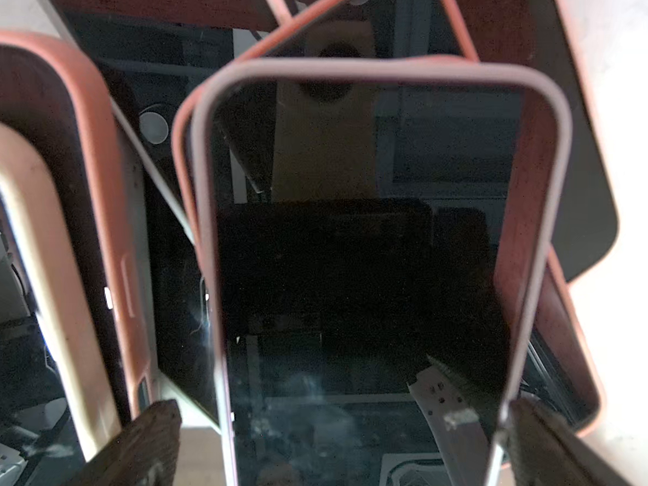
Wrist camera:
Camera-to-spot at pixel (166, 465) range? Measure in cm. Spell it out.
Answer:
ten centimetres
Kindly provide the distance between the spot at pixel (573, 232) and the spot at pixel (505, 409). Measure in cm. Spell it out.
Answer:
seven centimetres
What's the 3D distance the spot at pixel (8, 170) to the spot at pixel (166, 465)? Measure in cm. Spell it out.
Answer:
seven centimetres
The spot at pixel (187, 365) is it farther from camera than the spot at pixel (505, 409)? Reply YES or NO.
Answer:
YES
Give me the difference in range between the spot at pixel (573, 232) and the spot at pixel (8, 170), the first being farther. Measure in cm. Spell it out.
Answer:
five centimetres
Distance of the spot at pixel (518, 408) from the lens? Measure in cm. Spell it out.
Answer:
nine centimetres
